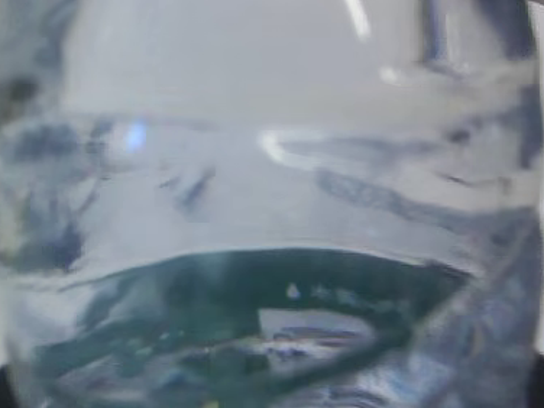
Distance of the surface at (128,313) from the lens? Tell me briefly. 108 millimeters, roughly.
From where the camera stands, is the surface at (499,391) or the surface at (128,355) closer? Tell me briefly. The surface at (499,391) is closest.
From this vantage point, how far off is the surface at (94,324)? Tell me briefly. 98 millimeters from the camera.
